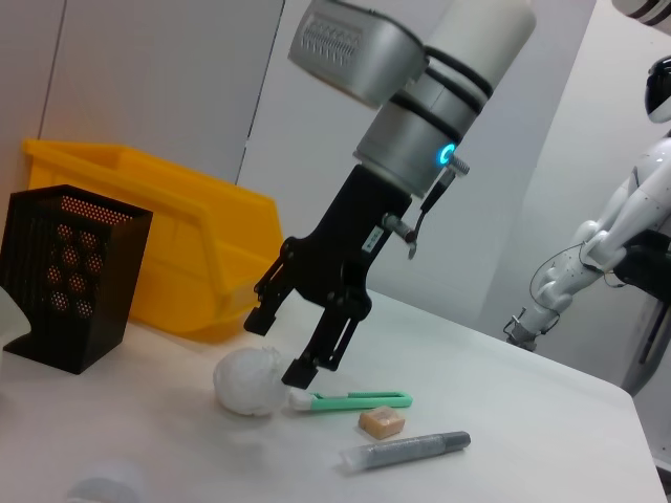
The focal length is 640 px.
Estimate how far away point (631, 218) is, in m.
2.00
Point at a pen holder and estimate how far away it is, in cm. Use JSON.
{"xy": [68, 278], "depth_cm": 42.5}
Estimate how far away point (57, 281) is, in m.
0.43
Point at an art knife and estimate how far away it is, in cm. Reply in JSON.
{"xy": [352, 399], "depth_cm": 50.8}
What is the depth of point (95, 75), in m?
0.60
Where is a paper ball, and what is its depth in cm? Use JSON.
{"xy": [251, 379], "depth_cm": 43.4}
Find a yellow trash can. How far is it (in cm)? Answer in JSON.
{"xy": [158, 252], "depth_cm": 53.3}
